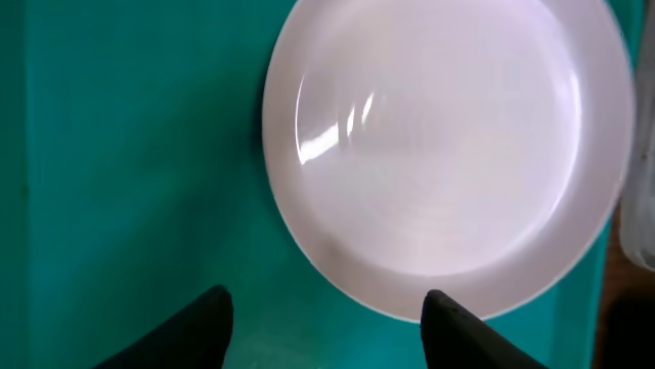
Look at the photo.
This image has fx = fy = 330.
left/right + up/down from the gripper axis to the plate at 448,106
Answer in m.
It's 0.062 meters to the right and 0.034 meters up in the gripper's frame.
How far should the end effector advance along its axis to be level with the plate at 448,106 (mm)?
Something like 97 millimeters.
